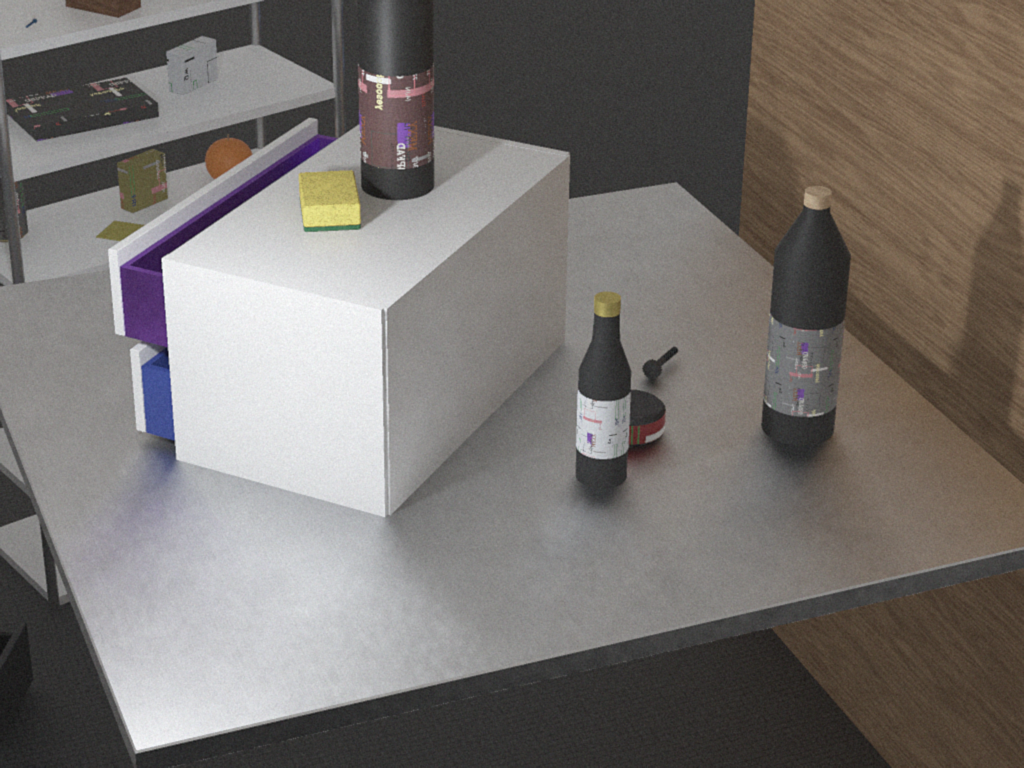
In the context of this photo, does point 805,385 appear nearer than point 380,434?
No

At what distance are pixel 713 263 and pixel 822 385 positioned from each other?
50.8 centimetres

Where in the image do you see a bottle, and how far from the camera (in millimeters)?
(603, 400), 2432 millimeters

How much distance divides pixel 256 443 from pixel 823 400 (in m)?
0.67

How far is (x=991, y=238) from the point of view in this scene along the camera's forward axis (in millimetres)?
2700

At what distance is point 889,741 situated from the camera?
10.446 feet

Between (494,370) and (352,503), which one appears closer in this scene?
(352,503)

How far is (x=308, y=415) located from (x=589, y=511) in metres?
0.34

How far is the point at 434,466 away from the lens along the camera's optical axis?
2.52 metres

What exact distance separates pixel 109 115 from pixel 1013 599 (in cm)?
152.6

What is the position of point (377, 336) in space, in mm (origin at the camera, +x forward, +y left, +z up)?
(2321, 144, 51)

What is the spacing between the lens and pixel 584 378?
243.1 cm

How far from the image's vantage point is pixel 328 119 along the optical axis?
538.6 centimetres

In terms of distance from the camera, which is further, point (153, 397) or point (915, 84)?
point (915, 84)

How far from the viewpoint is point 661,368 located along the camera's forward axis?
2.71 meters

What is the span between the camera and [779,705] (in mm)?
3319

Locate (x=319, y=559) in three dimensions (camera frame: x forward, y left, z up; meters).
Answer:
(2.352, 0.209, -0.191)

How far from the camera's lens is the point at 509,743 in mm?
3230
